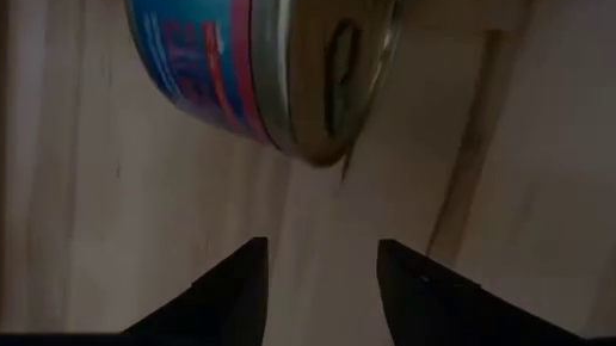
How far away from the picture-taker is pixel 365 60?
0.121m

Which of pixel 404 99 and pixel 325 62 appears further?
pixel 404 99

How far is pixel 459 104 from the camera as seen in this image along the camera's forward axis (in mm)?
132

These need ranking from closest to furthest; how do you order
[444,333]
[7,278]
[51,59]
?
[444,333] → [51,59] → [7,278]

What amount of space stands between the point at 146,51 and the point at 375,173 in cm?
8.6

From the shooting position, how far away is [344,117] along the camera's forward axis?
0.395 ft

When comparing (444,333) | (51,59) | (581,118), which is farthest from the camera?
(51,59)

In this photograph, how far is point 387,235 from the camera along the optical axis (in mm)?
144

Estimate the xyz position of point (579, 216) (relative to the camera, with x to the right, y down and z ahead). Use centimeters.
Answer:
(8.7, 1.4, 12.6)

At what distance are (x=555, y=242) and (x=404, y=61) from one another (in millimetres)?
79

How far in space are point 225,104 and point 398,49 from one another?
70mm

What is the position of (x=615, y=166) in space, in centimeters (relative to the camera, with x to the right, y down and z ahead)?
(9.4, -0.2, 12.1)

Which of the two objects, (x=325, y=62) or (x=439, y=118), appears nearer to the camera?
(x=325, y=62)

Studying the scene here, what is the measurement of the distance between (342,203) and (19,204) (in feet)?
0.569

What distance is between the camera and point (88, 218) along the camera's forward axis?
0.606 ft

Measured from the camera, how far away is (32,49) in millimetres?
183

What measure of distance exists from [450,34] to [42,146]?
192 millimetres

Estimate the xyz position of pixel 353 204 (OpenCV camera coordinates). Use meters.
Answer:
(0.017, 0.012, 0.146)

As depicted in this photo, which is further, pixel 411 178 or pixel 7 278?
pixel 7 278

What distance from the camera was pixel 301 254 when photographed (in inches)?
6.08

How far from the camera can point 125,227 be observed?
17.9 centimetres

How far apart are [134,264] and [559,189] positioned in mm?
177

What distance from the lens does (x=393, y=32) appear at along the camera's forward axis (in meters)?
0.134
